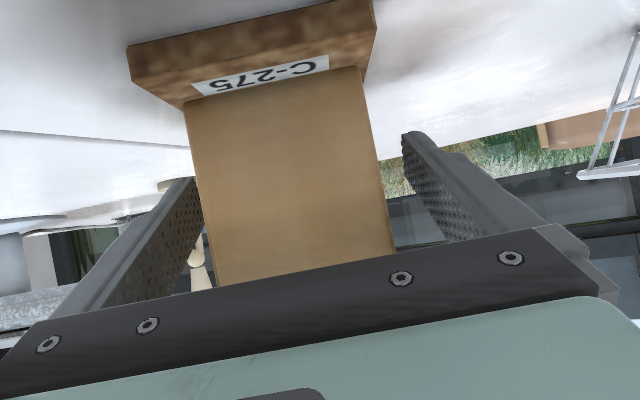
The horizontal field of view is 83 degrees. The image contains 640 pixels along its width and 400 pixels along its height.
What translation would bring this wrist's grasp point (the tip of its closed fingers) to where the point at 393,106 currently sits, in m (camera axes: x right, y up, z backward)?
(0.063, 0.055, -0.074)

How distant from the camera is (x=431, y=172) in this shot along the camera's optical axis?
0.134 metres

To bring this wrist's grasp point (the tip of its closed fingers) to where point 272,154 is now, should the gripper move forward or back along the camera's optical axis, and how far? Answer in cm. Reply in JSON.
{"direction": "back", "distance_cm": 5.8}

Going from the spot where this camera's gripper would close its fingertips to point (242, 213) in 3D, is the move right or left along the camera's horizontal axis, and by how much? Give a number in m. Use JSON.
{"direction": "left", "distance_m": 0.018}

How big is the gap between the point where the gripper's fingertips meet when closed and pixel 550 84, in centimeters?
23.8

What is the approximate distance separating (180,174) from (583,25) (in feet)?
1.134

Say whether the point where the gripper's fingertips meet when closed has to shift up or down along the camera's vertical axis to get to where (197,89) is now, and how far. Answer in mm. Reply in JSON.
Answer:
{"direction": "up", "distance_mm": 25}

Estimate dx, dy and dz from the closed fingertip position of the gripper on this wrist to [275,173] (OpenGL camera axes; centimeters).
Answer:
(-0.6, -0.3, 5.8)

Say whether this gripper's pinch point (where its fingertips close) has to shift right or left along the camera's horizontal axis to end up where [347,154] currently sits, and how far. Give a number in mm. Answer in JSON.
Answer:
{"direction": "right", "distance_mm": 20}

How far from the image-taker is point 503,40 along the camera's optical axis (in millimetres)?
168

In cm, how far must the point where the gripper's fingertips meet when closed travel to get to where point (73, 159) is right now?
15.4

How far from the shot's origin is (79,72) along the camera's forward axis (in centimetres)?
11.9

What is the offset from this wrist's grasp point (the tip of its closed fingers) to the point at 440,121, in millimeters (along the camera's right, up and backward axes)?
(134, 69, -184)

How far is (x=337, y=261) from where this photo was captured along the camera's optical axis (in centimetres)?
12.6

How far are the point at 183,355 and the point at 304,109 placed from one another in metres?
0.089

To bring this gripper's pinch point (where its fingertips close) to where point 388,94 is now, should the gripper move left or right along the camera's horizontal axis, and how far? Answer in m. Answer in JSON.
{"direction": "right", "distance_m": 0.052}

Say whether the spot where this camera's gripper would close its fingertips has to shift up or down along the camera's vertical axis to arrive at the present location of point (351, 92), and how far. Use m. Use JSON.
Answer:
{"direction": "up", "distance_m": 0.026}

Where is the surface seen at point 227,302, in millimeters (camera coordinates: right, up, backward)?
(-19, -21, -72)

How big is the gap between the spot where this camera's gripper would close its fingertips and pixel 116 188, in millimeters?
290

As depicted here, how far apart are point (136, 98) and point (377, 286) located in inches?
5.26
